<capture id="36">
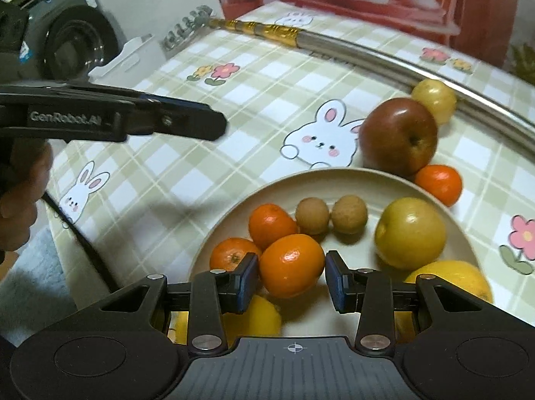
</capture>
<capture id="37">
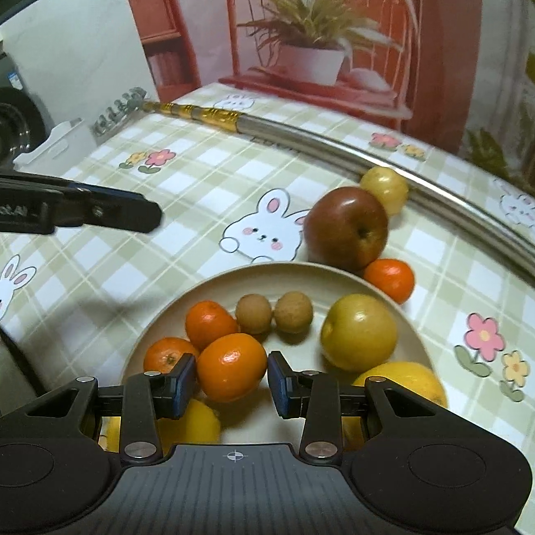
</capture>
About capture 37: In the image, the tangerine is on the right.
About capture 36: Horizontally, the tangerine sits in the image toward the right.
